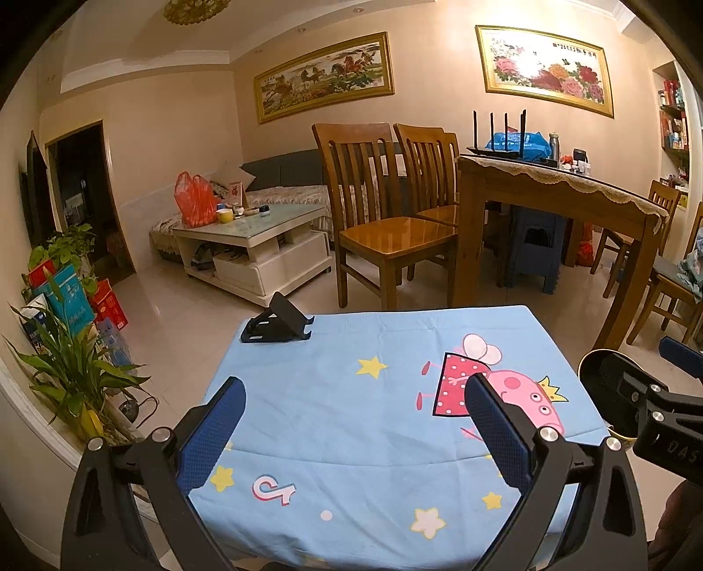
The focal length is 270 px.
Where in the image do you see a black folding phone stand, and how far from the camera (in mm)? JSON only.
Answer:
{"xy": [277, 325], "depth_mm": 531}

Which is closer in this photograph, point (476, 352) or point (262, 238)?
point (476, 352)

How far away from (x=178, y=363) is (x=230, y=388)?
1380mm

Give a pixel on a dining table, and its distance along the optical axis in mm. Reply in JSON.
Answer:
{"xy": [558, 193], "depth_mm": 635}

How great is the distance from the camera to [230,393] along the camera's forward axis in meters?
0.10

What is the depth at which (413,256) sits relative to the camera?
95.2cm

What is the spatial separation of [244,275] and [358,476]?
4.421 ft

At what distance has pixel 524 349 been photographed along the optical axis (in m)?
0.41

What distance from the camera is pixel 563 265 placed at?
65.20 inches

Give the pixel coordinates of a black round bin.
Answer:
[593, 365]

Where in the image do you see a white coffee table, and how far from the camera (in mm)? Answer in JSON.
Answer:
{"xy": [259, 237], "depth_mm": 1287}

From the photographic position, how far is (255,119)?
2811 millimetres

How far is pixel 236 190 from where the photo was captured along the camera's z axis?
1764mm

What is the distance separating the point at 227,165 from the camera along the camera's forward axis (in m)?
3.06

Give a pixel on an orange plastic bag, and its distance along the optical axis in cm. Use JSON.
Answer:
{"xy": [196, 200], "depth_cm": 159.7}

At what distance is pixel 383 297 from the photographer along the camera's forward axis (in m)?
0.99

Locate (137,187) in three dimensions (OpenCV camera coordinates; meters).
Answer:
(-2.476, -1.322, 2.136)

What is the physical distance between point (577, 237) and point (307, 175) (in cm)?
265.1

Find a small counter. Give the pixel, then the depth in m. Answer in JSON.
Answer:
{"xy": [308, 422], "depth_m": 0.346}

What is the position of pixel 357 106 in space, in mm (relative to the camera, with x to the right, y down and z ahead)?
(45, -1959, 2176)

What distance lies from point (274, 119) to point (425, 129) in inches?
92.92

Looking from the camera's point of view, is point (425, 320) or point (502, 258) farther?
point (502, 258)

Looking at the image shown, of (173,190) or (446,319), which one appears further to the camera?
(173,190)
